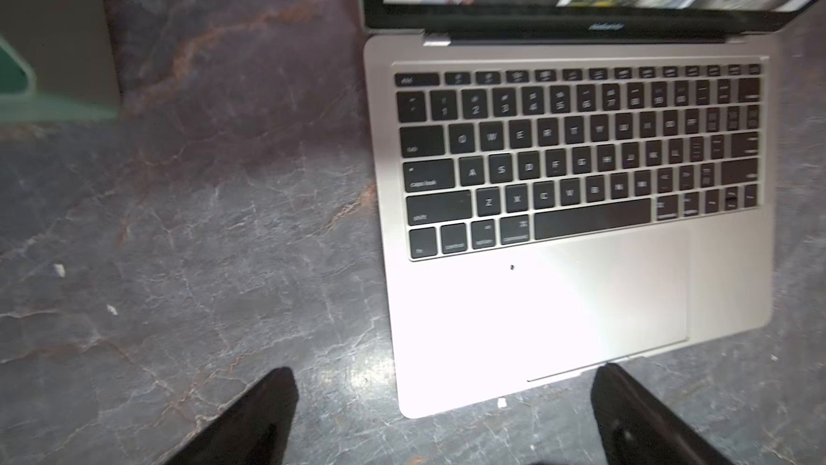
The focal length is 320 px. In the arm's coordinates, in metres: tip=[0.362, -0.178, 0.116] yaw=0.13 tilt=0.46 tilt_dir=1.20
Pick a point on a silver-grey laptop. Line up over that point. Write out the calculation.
Silver-grey laptop: at (574, 63)
Spot straight below the gripper: (408, 281)
Offset right in the picture ≈ 0.107 m
Offset up in the picture ≈ 0.126 m
Picture right, in the arm's axes = (cos(yaw), sin(yaw)) = (cos(0.13), sin(0.13)) = (0.992, 0.130)
Picture up, in the arm's axes = (-sin(yaw), cos(yaw)) = (-0.130, 0.992)
Move = offset right × picture right + offset up × picture up = 0.107 × (0.992, 0.130) + 0.126 × (-0.130, 0.992) = (0.090, 0.139) m
Goal = tip + move = (0.362, -0.178) + (0.090, 0.139) = (0.452, -0.039) m
Distance to move = √(0.090² + 0.139²) = 0.166 m
Lined up to begin with (within 0.02 m)? 0.166 ≥ 0.02, so no
